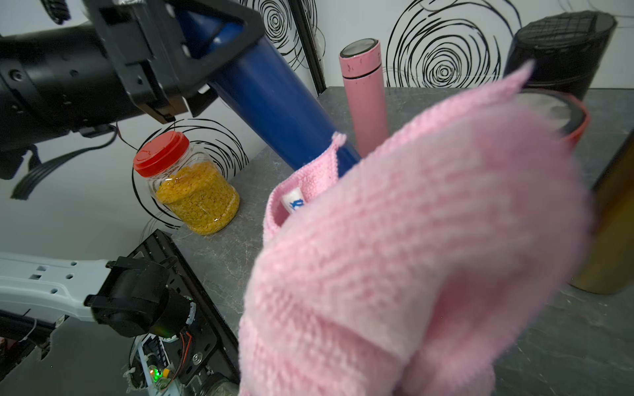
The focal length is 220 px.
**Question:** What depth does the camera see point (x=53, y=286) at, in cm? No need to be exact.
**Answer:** I'd say 27 cm.

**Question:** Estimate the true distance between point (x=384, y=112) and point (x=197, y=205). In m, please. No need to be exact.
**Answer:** I'd say 0.41 m.

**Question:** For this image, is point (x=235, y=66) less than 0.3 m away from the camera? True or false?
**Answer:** true

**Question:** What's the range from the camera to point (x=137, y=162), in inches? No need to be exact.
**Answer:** The depth is 16 in.

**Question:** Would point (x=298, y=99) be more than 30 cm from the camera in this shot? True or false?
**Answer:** false

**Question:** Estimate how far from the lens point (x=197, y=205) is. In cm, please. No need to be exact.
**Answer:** 47 cm.

